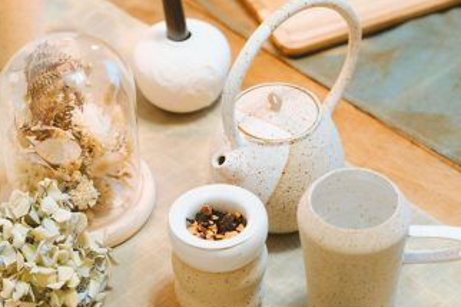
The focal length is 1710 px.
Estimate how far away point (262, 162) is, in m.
1.320
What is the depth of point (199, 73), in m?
1.465
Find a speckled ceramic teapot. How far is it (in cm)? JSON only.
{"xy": [282, 124], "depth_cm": 134.3}
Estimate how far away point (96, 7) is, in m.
1.630
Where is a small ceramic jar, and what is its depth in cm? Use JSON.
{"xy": [219, 261], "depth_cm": 125.7}
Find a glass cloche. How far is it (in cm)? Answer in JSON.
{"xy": [76, 129], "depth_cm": 135.9}
